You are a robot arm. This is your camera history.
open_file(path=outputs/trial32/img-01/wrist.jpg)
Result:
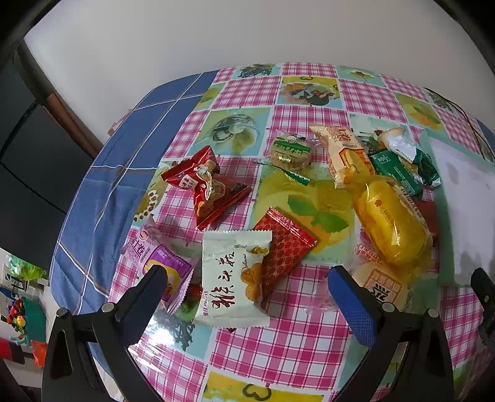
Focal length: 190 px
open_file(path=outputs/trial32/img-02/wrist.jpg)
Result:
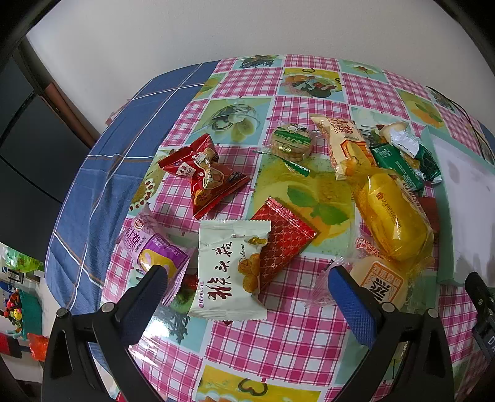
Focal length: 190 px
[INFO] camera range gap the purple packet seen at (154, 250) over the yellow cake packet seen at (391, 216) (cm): 5.0
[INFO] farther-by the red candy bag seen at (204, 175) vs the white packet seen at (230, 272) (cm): 4.3
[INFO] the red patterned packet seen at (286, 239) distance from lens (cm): 16.7
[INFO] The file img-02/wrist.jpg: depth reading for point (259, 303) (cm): 13.4
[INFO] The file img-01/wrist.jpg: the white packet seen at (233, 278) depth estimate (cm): 14.7
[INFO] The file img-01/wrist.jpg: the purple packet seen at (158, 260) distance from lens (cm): 16.2
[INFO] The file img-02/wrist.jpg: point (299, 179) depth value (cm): 20.1
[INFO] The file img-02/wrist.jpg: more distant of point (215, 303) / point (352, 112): point (352, 112)
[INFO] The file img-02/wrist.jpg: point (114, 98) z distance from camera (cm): 62.8
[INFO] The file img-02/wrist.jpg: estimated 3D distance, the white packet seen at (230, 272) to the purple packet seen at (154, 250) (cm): 7.4
